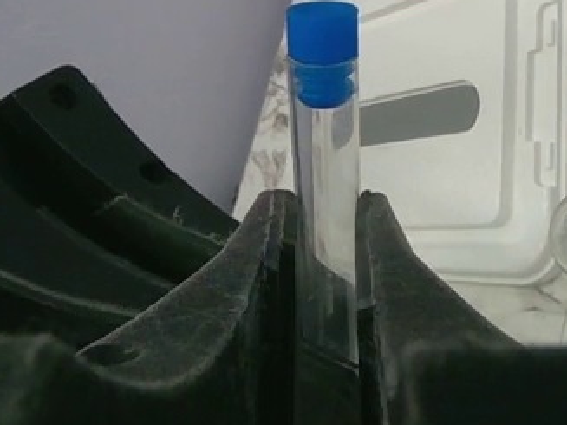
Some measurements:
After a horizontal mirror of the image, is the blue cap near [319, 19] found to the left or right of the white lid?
right
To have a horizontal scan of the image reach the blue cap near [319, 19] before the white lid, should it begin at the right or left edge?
left
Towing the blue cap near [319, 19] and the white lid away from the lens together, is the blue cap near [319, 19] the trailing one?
yes
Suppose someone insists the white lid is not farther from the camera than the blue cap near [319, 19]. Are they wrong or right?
wrong
